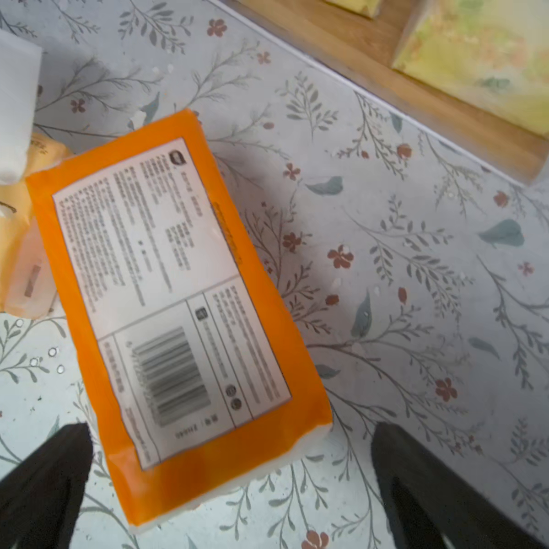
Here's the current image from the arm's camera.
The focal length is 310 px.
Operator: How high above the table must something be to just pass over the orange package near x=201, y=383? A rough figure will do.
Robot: 8 centimeters
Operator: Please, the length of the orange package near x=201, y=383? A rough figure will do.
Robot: 16 centimeters
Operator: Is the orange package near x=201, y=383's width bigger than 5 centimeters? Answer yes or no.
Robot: Yes
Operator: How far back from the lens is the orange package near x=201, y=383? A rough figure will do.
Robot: 13 centimeters
